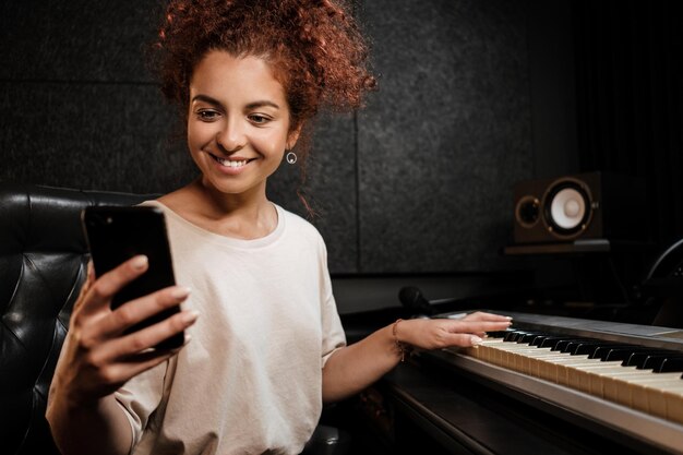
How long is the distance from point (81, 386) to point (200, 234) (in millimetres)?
445

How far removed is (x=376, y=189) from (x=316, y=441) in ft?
4.27

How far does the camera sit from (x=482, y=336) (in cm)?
102

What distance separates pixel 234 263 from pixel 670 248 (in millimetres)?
980

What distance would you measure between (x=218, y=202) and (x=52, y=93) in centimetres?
118

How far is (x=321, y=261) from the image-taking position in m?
1.25

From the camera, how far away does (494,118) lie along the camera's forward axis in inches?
92.0

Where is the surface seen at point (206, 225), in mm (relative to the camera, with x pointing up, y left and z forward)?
(4, 247, 1052)

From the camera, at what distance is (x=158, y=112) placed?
199 centimetres

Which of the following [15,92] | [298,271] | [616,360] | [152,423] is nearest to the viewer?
[616,360]

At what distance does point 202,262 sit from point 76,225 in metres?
0.39

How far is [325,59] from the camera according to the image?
3.70ft

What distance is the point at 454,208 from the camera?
230cm

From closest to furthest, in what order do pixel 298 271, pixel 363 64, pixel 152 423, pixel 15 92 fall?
pixel 152 423
pixel 298 271
pixel 363 64
pixel 15 92

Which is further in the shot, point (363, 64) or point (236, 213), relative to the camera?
point (363, 64)

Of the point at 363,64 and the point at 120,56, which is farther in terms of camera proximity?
the point at 120,56

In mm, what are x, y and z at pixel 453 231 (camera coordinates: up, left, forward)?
(-17, -448, 2295)

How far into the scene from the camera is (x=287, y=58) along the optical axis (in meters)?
1.02

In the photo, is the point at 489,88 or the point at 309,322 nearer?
the point at 309,322

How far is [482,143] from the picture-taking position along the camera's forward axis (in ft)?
7.63

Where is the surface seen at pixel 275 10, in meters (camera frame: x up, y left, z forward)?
(0.41, 0.13, 1.09)

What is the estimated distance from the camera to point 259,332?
3.39 ft

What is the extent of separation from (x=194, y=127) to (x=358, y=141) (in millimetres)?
1333
